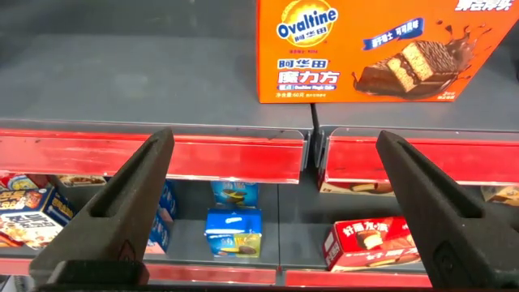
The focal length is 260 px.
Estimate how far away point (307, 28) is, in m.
0.180
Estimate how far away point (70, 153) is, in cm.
22.2
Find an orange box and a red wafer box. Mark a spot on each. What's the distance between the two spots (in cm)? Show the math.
Orange box: at (377, 51), depth ≈ 19.2 cm
Red wafer box: at (368, 243), depth ≈ 45.7 cm
Offset across the image ≈ 26.1 cm
Depth offset = 45.7 - 19.2 = 26.5 cm
Straight-line distance = sqrt(offset across the image^2 + depth offset^2) = sqrt(26.1^2 + 26.5^2) = 37.2 cm
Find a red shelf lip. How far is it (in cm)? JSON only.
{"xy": [253, 159], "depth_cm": 21.9}
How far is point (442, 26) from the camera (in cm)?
17.7
